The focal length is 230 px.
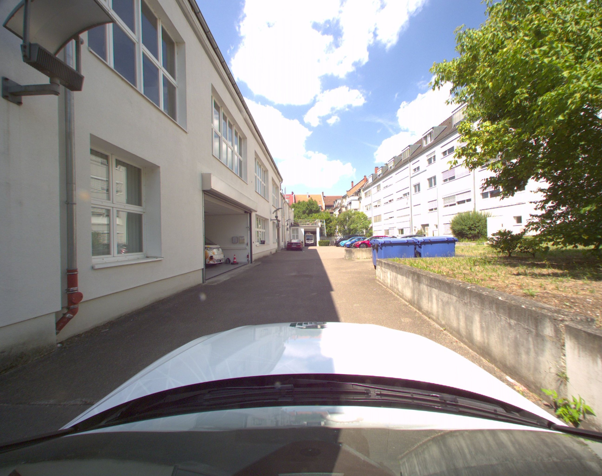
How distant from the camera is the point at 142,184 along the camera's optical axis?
565 cm

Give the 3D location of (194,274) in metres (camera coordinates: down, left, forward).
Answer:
(1.20, 3.58, 7.30)

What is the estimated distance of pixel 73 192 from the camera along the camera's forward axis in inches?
138

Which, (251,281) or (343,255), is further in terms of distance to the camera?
(343,255)

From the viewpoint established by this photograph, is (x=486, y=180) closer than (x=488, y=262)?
No

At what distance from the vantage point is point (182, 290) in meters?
6.55

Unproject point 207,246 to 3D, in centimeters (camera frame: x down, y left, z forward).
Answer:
(50, 508, 1169)

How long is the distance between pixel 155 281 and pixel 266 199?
15084 mm

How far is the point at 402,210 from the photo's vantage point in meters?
36.8

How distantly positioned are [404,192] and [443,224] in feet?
33.9

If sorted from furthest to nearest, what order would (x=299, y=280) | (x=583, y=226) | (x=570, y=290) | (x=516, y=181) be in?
1. (x=299, y=280)
2. (x=516, y=181)
3. (x=583, y=226)
4. (x=570, y=290)

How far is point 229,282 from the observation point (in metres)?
7.71

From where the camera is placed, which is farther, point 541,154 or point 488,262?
point 488,262

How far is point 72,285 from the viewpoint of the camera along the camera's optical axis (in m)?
3.44

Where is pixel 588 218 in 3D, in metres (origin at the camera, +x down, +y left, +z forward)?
(-0.35, -5.38, 4.28)

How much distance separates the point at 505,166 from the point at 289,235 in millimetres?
39330

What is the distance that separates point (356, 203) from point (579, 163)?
5415 centimetres

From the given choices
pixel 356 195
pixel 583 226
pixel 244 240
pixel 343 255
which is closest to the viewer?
pixel 583 226

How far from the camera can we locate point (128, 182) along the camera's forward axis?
5.55 m

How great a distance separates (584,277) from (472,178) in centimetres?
2412

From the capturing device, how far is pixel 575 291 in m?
2.66

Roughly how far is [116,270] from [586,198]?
9.23 metres

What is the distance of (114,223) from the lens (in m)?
4.79
